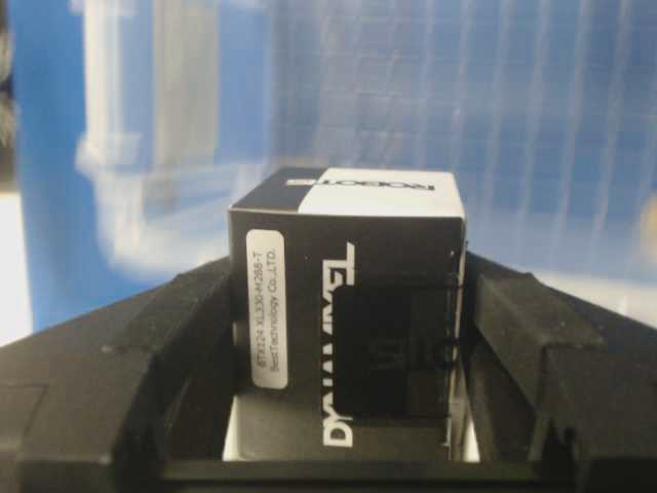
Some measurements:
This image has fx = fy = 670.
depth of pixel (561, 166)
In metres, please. Around 0.396 metres.
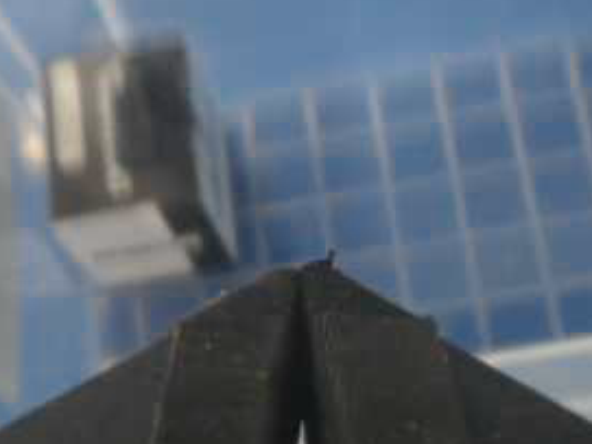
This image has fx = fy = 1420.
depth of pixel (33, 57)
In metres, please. Around 0.445 metres.
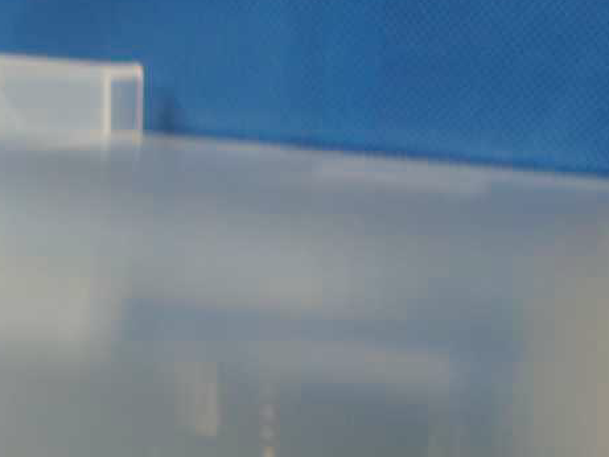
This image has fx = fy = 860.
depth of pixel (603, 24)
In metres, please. Around 0.154 metres.
